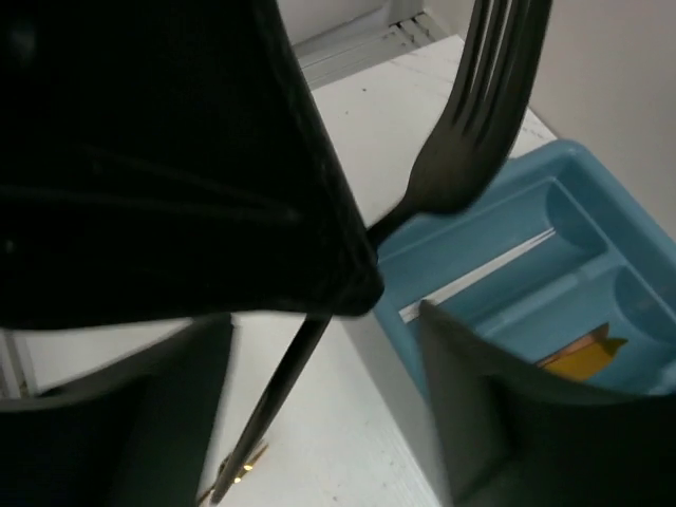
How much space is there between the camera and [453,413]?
0.097 meters

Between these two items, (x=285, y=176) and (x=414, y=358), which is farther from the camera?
(x=414, y=358)

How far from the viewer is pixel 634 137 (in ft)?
1.574

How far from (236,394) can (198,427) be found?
34.0 cm

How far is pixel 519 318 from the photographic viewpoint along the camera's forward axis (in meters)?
0.389

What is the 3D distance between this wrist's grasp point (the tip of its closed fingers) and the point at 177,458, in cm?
7.0

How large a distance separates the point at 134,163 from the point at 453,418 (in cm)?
8.5

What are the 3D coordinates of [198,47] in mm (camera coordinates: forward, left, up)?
(59, 20, 30)

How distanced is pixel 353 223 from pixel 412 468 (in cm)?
38.5

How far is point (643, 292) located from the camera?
16.97 inches

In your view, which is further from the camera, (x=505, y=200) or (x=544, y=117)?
(x=544, y=117)

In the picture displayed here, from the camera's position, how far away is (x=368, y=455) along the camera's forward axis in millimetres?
405

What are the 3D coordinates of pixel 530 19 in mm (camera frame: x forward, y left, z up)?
(71, -33, 41)

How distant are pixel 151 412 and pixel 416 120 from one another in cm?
56.1

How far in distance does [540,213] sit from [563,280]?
0.412ft

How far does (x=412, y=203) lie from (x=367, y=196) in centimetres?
43.6

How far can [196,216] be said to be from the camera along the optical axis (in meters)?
0.074

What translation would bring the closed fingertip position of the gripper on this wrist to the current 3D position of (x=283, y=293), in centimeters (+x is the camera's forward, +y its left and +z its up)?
(-5.5, 0.7, 1.1)

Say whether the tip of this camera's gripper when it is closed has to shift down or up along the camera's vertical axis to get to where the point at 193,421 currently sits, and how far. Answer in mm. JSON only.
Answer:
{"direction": "down", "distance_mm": 22}

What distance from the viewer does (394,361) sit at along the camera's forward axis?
17.41 inches

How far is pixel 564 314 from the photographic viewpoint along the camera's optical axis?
0.451 meters

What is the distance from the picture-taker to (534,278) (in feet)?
1.542

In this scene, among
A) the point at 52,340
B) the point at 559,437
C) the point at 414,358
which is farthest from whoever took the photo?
the point at 52,340

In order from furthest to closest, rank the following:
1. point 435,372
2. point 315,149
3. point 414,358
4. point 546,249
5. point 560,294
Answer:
1. point 546,249
2. point 560,294
3. point 414,358
4. point 435,372
5. point 315,149

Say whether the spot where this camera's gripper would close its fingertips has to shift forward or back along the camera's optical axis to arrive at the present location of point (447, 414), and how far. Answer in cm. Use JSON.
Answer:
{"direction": "back", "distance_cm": 4.7}

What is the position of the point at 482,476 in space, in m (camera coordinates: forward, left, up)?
(0.078, -0.027, -0.041)

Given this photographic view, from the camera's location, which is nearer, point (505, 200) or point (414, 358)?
point (414, 358)
